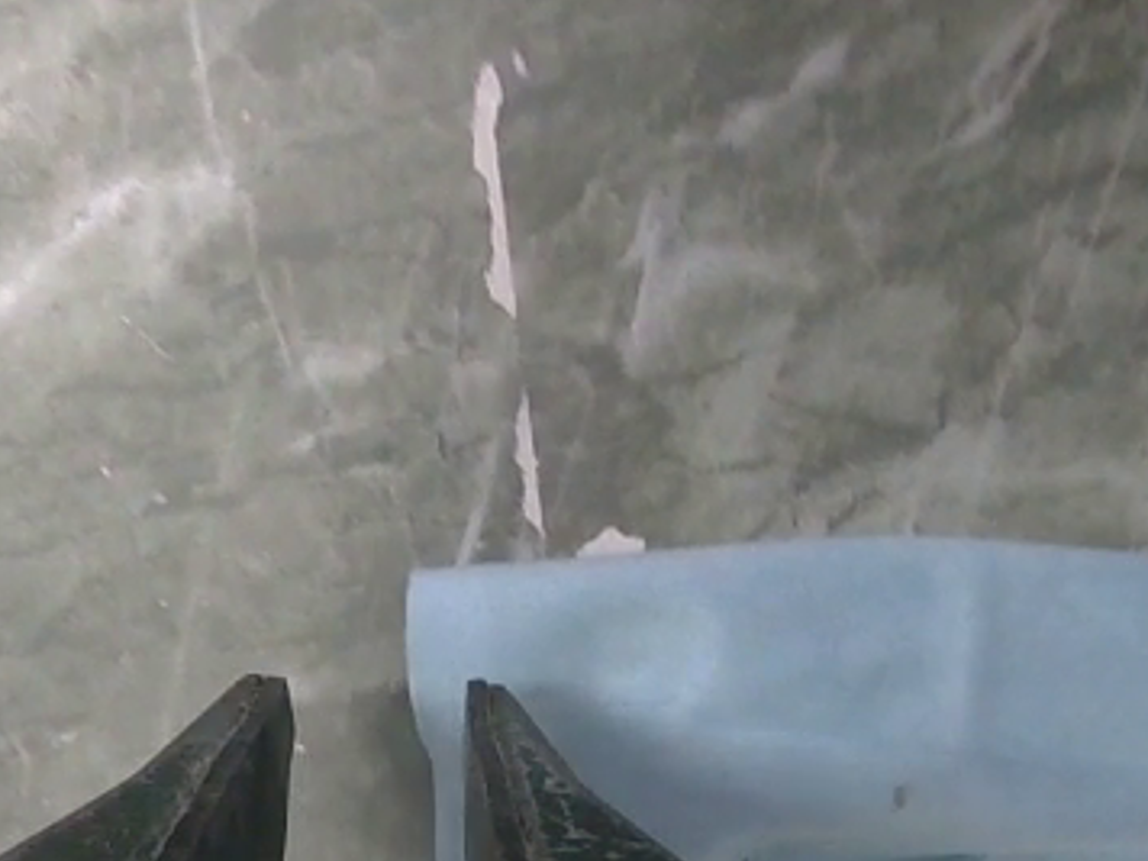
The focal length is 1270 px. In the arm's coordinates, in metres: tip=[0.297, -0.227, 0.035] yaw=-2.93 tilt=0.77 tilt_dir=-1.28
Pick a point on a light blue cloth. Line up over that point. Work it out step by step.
Light blue cloth: pixel (946, 714)
Going straight down, the gripper lands at: (447, 688)
Gap right in the image ≈ 0.062 m
Gap up in the image ≈ -0.001 m
Image right, in the arm's axes = (cos(yaw), sin(yaw)) = (cos(-2.93), sin(-2.93)) = (-0.978, -0.210)
Image up, in the arm's axes = (-sin(yaw), cos(yaw)) = (0.210, -0.978)
Move = gap right · image right + gap up · image up = 0.062 · (-0.978, -0.210) + (-0.001) · (0.210, -0.978) = (-0.061, -0.012) m
New position = tip + move = (0.297, -0.227) + (-0.061, -0.012) = (0.236, -0.239) m
Length of the move = √((-0.061)² + (-0.012)²) = 0.062 m
Already lined up (within 0.02 m)? 0.062 ≥ 0.02, so no
